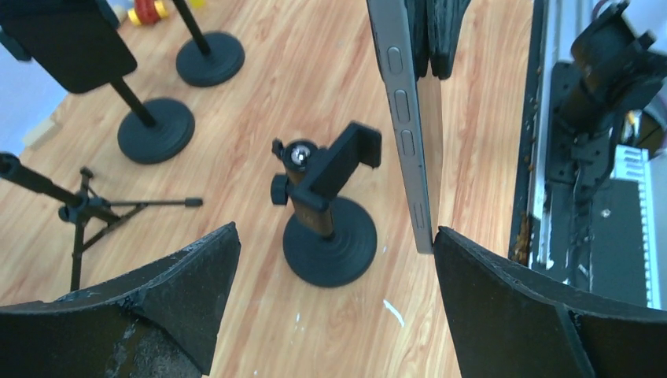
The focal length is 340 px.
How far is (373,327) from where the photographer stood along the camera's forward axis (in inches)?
14.50

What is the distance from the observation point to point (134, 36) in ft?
1.983

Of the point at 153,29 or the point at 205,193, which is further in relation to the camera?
the point at 153,29

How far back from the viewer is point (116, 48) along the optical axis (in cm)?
33.0

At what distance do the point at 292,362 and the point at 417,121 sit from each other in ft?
1.116

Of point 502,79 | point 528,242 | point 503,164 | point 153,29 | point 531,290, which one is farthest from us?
point 153,29

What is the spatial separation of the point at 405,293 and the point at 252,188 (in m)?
0.235

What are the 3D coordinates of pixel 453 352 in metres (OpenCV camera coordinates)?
(0.118, 0.166, 0.351)

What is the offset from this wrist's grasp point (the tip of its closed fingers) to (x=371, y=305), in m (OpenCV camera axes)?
(0.037, 0.108, 0.229)

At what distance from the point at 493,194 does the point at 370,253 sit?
171 mm

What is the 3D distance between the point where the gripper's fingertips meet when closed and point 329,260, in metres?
0.248

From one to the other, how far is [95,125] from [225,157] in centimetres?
23.0

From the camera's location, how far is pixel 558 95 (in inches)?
18.24

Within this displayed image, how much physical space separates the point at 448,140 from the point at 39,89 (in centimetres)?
63.3

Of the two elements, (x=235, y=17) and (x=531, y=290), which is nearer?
(x=531, y=290)

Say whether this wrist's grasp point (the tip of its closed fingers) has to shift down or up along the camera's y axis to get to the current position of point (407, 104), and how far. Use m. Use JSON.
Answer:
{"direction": "up", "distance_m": 0.041}

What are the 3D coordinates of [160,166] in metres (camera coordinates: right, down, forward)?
(-0.256, -0.037, 0.482)

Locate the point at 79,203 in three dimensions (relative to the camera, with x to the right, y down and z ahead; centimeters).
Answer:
(-29.1, 1.3, 37.7)

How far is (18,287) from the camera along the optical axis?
1.386ft

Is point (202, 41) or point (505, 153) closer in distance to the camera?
point (505, 153)

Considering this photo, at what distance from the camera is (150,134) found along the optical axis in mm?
483

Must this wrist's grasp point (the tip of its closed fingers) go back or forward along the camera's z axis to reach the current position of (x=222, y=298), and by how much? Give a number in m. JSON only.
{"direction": "back", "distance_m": 0.023}

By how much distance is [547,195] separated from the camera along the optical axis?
0.416 metres

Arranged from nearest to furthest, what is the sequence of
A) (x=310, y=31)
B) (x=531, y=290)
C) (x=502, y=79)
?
(x=531, y=290) < (x=502, y=79) < (x=310, y=31)

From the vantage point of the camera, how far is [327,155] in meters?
0.215

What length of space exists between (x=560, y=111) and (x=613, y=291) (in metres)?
0.228

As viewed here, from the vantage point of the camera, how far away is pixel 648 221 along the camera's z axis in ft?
1.273
